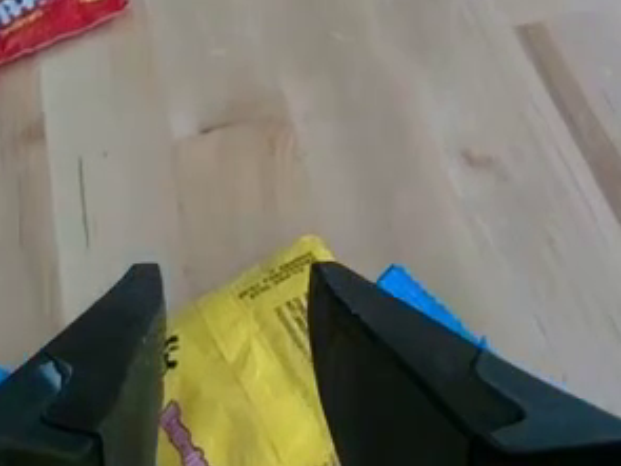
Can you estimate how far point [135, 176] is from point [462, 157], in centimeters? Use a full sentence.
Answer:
Going straight from point [462, 157] to point [135, 176] covers 11.1 centimeters.
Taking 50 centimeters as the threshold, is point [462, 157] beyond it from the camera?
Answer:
No
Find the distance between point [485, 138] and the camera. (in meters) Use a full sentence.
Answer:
Point [485, 138] appears at a camera distance of 0.242 meters.
